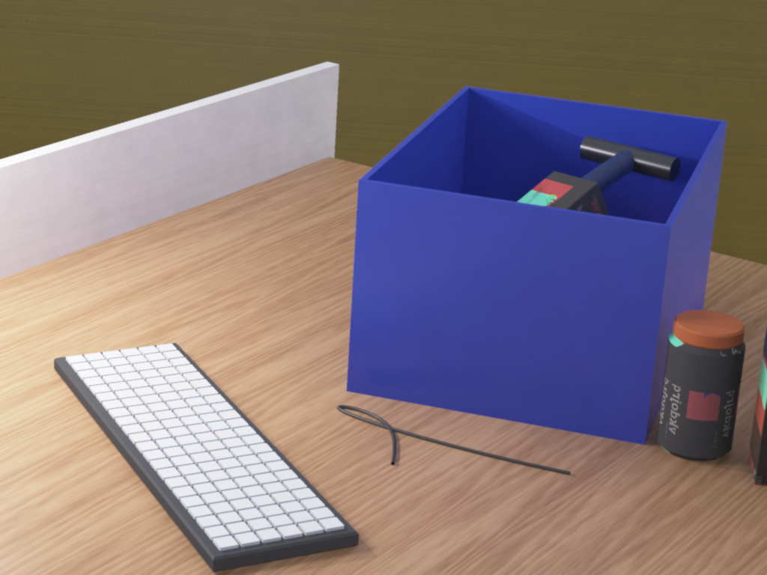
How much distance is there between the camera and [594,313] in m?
1.758

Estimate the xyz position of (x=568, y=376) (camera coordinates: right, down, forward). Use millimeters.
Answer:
(176, 85, 1787)

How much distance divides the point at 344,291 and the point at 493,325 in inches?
14.31

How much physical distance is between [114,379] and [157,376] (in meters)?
0.043

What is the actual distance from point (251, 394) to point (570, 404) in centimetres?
31.3

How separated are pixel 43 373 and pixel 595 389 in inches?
21.47

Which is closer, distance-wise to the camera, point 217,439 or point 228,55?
point 217,439

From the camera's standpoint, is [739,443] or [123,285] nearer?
[739,443]

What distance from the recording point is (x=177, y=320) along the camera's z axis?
2.013 m

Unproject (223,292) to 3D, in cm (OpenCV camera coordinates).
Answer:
(-17.9, 0.5, 209.8)

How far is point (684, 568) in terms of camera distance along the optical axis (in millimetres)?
1563

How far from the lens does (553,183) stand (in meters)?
1.932

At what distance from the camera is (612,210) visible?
213.5 centimetres

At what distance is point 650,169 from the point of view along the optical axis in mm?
2021

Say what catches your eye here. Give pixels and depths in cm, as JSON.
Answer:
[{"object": "keyboard", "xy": [204, 458], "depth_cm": 166.5}]

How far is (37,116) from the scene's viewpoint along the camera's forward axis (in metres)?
4.321

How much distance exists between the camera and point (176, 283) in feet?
6.941

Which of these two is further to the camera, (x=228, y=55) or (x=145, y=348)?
(x=228, y=55)
